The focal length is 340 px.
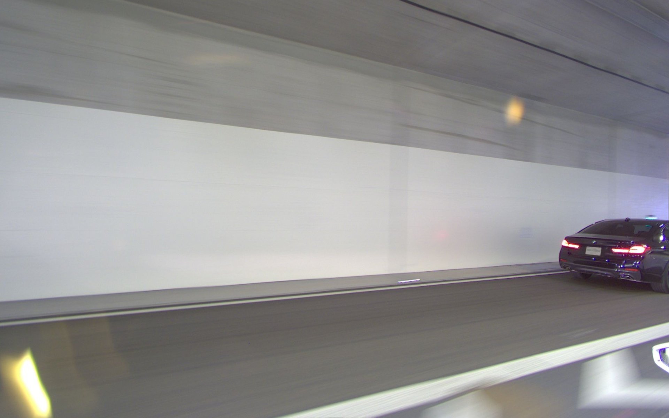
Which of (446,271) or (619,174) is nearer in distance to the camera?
(446,271)

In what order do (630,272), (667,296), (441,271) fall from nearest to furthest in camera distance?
(667,296)
(630,272)
(441,271)

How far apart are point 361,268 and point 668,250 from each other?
6281 millimetres

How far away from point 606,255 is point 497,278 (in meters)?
2.21

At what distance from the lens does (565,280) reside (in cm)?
804

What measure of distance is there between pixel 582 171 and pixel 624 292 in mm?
6498

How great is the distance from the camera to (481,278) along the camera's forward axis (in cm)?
805

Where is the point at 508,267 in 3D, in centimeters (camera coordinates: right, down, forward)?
(485, 152, 968)

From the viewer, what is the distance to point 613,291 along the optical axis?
6989mm

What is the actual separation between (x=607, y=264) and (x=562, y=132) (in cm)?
671

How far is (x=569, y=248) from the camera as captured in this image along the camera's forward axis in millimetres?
7230

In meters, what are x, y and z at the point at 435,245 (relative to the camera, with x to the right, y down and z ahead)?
(2.54, 0.86, 8.90)

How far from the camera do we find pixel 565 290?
700cm

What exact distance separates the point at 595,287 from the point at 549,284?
801mm

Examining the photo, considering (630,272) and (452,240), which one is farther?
(452,240)

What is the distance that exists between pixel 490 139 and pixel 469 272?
12.4 feet

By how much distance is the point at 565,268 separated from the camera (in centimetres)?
728

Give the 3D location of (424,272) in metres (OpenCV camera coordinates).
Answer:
(2.21, 1.47, 8.68)

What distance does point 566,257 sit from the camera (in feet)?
23.8

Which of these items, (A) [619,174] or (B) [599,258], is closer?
(B) [599,258]

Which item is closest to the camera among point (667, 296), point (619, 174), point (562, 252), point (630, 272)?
point (667, 296)

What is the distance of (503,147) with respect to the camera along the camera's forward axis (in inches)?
399

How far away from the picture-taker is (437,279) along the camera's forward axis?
7754 mm
